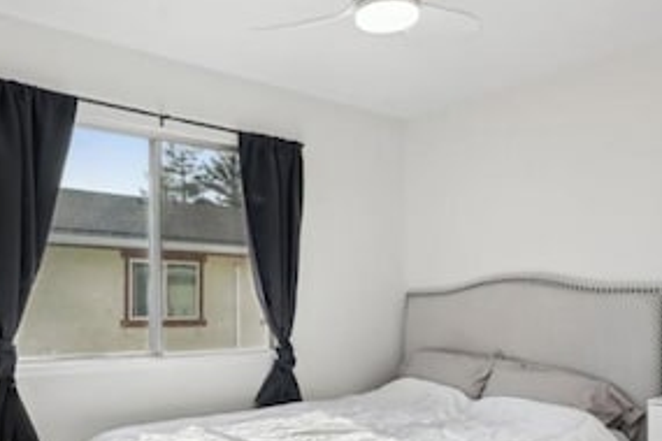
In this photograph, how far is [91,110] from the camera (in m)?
3.37

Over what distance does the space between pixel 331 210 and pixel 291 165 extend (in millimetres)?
435

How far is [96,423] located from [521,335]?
2379 mm

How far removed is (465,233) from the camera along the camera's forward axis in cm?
424

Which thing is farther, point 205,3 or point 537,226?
point 537,226

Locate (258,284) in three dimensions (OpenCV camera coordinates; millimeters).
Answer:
(-422, 392, 3818)

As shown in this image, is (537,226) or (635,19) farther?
(537,226)

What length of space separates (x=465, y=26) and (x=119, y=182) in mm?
1905

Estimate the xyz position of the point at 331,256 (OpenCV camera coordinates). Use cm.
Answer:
(0, 25, 424)

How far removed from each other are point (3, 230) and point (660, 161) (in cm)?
315

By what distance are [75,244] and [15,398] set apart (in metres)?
0.83

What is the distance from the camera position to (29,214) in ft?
9.96

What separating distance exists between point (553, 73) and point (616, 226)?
0.98 m

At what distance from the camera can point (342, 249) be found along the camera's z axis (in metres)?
4.31

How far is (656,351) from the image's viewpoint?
317 centimetres

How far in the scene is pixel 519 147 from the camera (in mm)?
4006

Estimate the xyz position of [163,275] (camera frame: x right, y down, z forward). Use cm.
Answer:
(-92, 32, 360)

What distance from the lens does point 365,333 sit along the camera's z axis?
4353 millimetres

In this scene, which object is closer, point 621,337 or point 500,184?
point 621,337

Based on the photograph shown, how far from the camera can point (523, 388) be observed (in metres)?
3.36

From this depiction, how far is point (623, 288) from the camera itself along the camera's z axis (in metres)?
3.36
